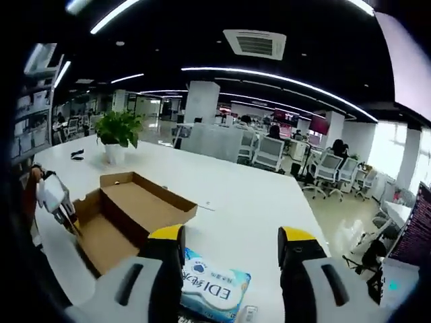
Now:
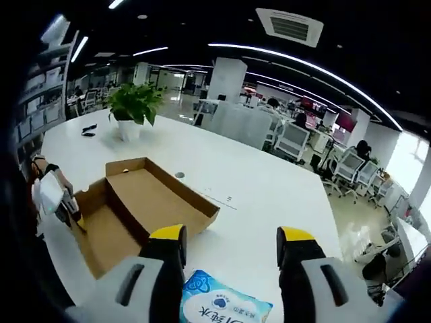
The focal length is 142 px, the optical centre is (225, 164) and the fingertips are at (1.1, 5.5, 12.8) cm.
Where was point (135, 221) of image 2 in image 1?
[132, 221]
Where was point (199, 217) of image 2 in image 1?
[180, 214]
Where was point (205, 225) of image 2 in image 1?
[185, 220]
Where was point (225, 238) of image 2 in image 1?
[208, 234]
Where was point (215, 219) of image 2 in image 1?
[194, 215]
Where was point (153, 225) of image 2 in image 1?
[148, 224]
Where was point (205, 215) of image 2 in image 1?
[184, 211]
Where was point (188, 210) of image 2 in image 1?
[173, 211]
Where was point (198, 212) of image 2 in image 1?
[179, 210]
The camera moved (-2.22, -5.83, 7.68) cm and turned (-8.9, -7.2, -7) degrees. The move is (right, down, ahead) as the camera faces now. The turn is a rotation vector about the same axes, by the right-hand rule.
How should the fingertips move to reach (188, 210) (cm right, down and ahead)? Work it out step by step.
In image 1: (173, 211)
Lens distortion: small
Corrected for the turn = (173, 211) rotated by (8.9, 7.2, 7) degrees = (190, 181)
Shift in y = 181 - 210 = -29 px
Pixels from centre = 181 - 164 = 17 px
Depth = (focal length * move down - pixels from centre * move ahead) / shift = (142 * (-5.83) - 17 * 7.68) / (-29) = (-827.86 - 130.56) / (-29) = -958.42 / (-29) = 33.0 cm
Right of the camera ≈ -9.1 cm
Down from the camera ≈ 11.5 cm
Offset = (right, down, depth) - fingertips = (-9.1, 11.5, 33.0) - (1.1, 5.5, 12.8) = (-10.2, 6.0, 20.2) cm
Between the fingers? no
